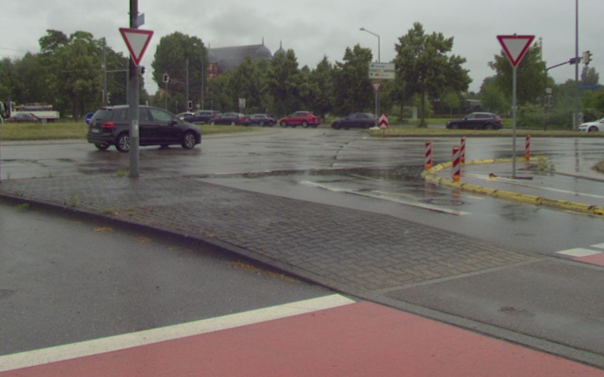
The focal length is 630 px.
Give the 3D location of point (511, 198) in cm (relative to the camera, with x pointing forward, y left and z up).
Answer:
(1111, -349, -14)

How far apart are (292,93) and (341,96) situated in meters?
8.72

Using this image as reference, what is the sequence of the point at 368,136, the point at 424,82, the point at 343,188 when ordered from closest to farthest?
the point at 343,188 → the point at 368,136 → the point at 424,82

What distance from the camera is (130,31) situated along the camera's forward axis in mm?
11991

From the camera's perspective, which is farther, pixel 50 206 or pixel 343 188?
pixel 343 188

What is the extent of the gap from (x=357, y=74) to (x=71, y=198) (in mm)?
63184

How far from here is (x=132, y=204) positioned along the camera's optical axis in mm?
8754

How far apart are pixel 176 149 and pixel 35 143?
25.3 feet

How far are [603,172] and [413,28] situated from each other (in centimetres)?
5093

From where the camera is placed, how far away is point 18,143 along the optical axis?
2566 centimetres

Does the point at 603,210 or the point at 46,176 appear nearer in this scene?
the point at 603,210

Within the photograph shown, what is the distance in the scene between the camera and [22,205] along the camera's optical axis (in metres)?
9.16

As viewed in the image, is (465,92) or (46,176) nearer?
(46,176)

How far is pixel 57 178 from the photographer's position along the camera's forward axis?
483 inches

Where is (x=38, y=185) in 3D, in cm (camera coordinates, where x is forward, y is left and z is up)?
(1149, 492, 5)

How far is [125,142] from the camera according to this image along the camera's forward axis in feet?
69.0

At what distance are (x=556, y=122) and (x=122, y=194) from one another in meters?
61.3

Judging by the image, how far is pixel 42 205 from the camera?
8.89m

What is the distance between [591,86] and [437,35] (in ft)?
78.4

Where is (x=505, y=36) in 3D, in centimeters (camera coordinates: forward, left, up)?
(1475, -466, 342)

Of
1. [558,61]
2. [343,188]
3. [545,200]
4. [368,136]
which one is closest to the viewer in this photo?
[545,200]

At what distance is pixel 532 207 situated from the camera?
1071 cm

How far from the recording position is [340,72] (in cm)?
7099
